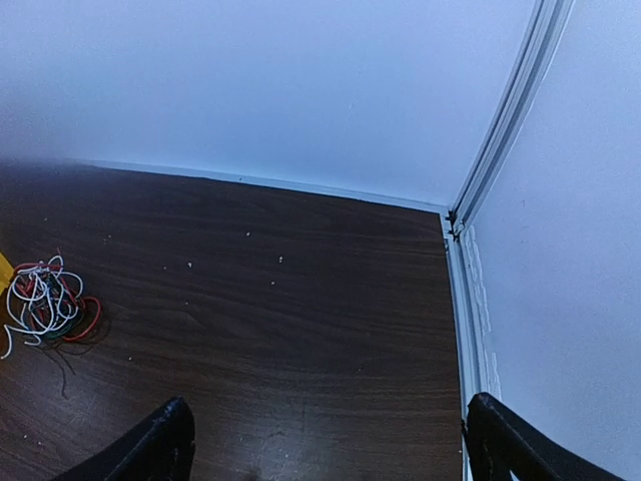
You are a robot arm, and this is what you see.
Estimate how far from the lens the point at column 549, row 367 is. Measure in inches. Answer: About 10.4 in
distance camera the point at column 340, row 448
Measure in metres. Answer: About 0.276 m
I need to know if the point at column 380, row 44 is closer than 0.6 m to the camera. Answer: Yes
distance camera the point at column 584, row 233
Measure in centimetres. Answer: About 25.1 cm
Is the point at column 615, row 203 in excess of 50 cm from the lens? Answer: No
